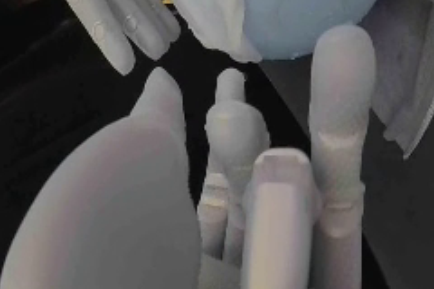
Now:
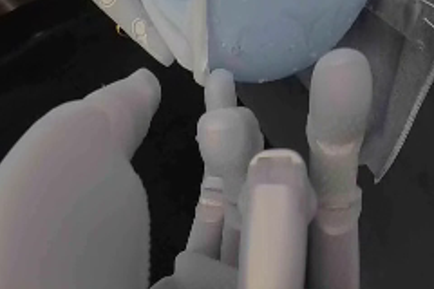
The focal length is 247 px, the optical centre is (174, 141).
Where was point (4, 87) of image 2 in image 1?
[32, 74]
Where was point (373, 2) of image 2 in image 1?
out of view
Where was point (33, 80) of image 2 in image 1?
[61, 66]
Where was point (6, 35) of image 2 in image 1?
[34, 23]
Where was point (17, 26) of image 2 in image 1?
[44, 14]
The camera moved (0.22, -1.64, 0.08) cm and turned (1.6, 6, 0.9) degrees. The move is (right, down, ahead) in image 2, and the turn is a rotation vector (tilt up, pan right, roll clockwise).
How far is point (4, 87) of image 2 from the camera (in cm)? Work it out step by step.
In image 1: (32, 74)
Lens distortion: too large to triangulate
Depth ≈ 95.5 cm
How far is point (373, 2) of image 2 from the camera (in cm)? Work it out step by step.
In image 1: out of view, so can't triangulate
Depth ≈ 13.9 cm
